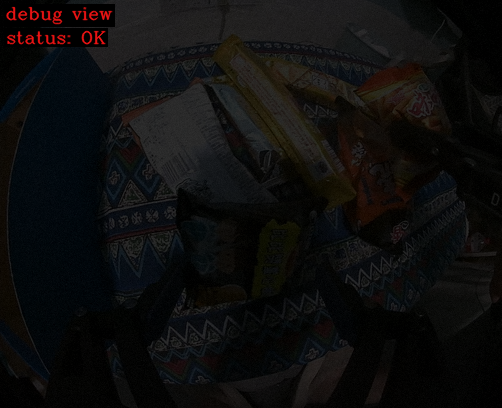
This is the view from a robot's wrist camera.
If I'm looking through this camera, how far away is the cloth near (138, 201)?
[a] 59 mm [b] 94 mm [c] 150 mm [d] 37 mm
c
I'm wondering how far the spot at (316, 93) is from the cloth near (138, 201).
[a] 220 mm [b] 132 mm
a
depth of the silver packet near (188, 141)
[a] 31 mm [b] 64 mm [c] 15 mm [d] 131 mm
d
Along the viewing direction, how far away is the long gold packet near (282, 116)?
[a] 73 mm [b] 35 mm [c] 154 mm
c
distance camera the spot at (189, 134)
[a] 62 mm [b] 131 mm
b
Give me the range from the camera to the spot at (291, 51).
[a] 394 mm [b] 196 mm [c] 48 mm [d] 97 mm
b
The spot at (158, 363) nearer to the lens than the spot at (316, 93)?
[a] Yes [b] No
a
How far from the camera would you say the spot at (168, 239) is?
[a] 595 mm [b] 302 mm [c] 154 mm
c
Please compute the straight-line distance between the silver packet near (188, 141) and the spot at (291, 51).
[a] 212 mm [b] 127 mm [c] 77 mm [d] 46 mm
a
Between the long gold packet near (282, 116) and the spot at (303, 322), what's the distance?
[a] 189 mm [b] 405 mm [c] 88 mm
a
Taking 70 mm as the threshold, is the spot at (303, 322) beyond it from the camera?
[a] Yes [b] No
a
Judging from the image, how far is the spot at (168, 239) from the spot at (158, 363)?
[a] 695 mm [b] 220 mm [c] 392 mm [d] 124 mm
d
